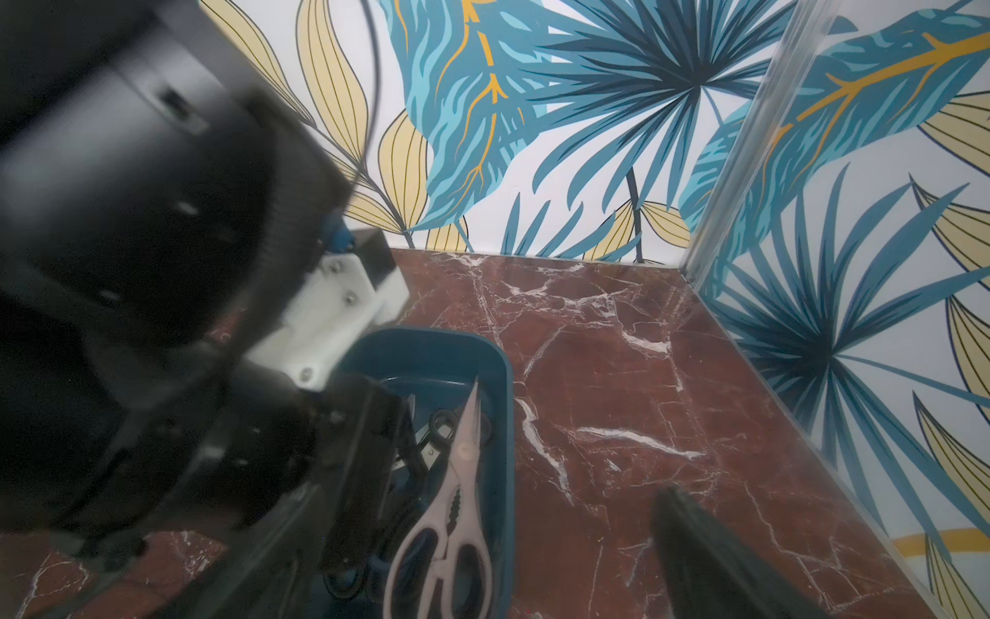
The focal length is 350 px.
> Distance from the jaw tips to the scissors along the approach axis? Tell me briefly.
11.9 centimetres in the pointing direction.
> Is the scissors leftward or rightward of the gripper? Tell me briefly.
Going by the photo, left.
